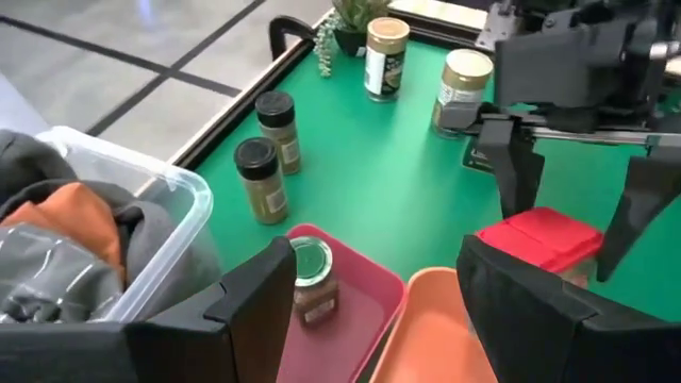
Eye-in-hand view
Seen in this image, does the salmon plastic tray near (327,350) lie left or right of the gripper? Left
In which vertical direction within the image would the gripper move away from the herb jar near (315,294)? Up
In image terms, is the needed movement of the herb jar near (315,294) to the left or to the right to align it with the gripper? Right
